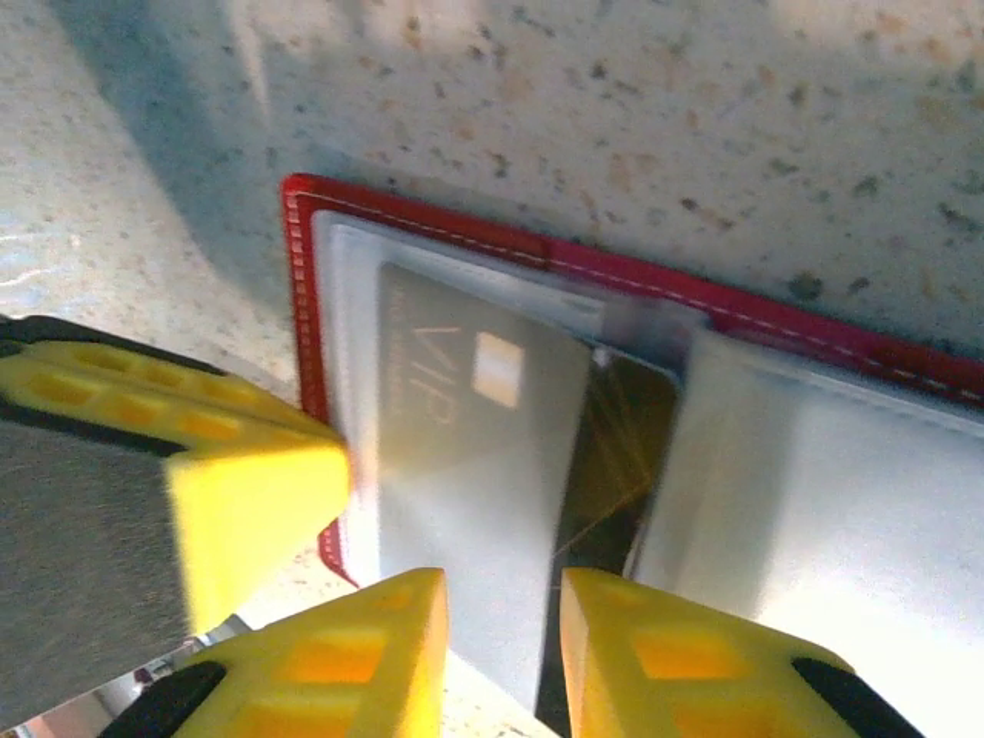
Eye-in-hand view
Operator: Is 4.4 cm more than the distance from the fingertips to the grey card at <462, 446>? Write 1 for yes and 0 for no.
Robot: 1
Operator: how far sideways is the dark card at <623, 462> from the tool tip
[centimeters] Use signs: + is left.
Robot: -1.6
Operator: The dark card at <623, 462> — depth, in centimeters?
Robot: 8.2
